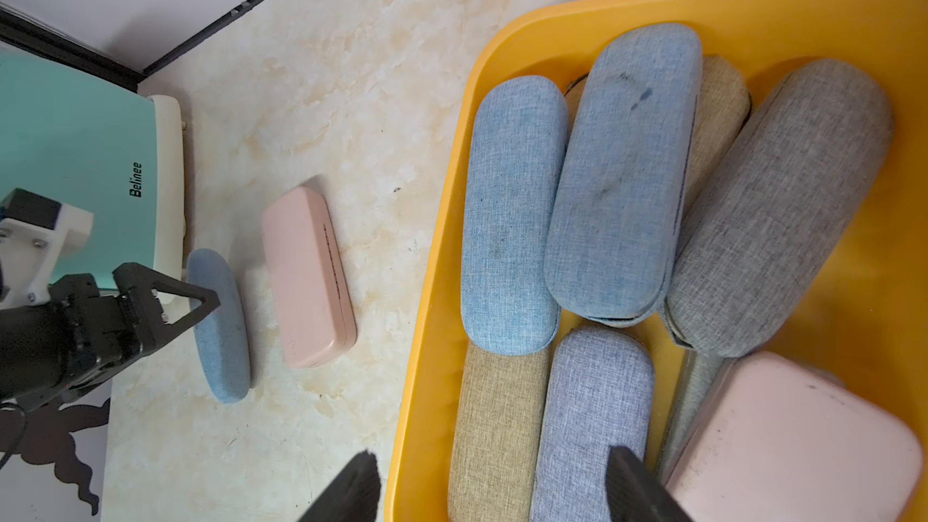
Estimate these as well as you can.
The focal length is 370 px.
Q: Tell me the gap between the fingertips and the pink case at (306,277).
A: 31.8 cm
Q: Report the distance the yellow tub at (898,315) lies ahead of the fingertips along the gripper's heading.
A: 8.5 cm
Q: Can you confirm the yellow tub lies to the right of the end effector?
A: Yes
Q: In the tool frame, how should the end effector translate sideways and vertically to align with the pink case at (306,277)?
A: Left 18.3 cm, then down 7.9 cm
